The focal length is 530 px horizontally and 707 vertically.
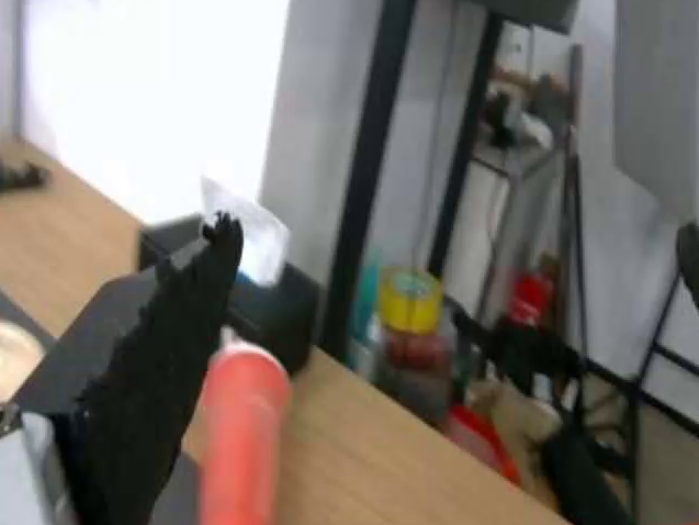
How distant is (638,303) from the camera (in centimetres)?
236.6

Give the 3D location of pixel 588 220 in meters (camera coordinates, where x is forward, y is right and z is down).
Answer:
(2.431, 1.142, -0.153)

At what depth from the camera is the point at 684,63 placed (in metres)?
1.20

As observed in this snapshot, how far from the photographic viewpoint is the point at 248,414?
0.54 m

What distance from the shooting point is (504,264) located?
1.96 metres

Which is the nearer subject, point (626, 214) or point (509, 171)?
point (509, 171)

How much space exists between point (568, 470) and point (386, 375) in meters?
1.14

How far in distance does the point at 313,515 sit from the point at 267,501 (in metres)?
0.09

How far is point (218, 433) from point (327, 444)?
6.37 inches

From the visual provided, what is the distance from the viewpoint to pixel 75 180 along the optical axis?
3.064 ft

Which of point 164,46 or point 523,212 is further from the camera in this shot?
point 523,212

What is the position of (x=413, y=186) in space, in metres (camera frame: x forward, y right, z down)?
(1.190, 0.144, -0.130)

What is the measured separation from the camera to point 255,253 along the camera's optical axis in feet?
2.16

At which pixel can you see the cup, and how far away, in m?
(239, 459), 0.512 m

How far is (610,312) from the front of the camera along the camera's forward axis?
244.7 centimetres

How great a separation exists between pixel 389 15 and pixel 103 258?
18.83 inches

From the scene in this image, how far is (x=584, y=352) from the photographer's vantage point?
2.50 meters
